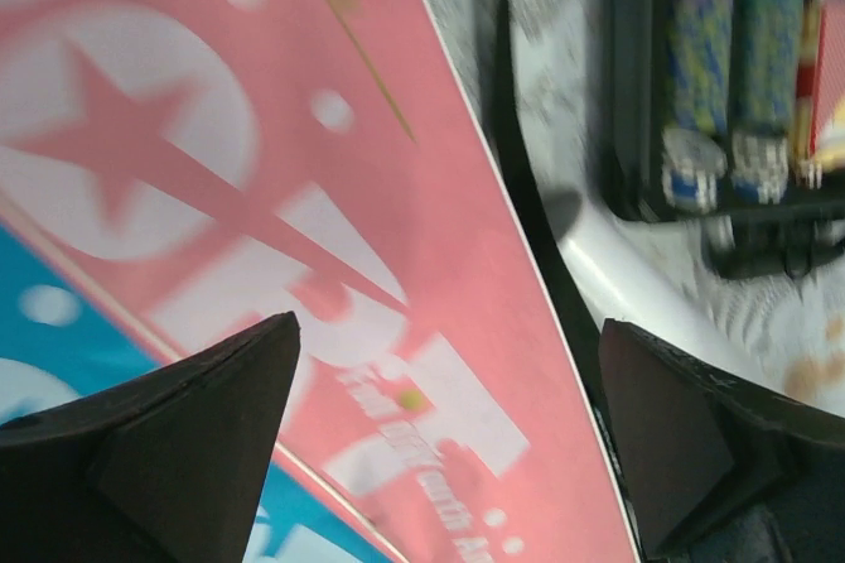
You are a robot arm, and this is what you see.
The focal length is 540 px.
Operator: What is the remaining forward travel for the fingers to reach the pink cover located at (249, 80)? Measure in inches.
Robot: 5.8 in
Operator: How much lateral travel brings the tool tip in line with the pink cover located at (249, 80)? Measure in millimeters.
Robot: 94 mm to the left
